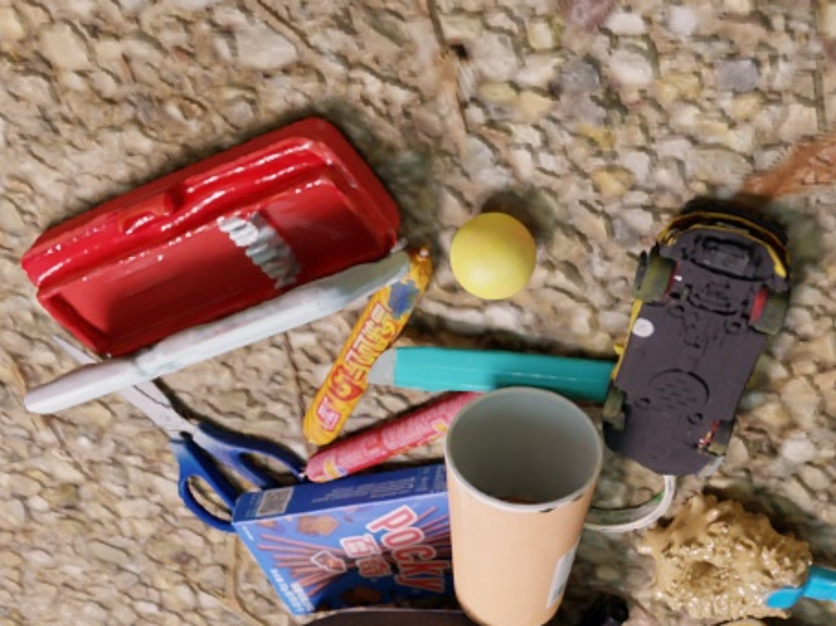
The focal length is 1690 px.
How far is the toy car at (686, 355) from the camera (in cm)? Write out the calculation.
Edge pixels: (730, 203), (668, 476)
True size across the line of sight: about 13.4 cm
Size in pixels = sqrt((730 - 668)^2 + (476 - 203)^2) = 280 px
Depth = focal length * true size / size in pixels = 1690 * 13.4 / 280 = 80.9 cm
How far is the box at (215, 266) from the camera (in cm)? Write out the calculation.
Edge pixels: (24, 405), (406, 254)
True size across the line of sight: about 19.6 cm
Size in pixels = sqrt((406 - 24)^2 + (405 - 254)^2) = 411 px
Depth = focal length * true size / size in pixels = 1690 * 19.6 / 411 = 80.6 cm
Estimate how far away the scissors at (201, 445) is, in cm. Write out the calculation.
Edge pixels: (124, 389), (303, 479)
True size across the line of sight: about 11.2 cm
Size in pixels = sqrt((303 - 124)^2 + (479 - 389)^2) = 200 px
Depth = focal length * true size / size in pixels = 1690 * 11.2 / 200 = 94.6 cm
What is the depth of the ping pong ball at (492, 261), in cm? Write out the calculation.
Edge pixels: (491, 210), (491, 301)
True size across the line of sight: about 4.2 cm
Size in pixels = 301 - 210 = 91 px
Depth = focal length * true size / size in pixels = 1690 * 4.2 / 91 = 78.0 cm
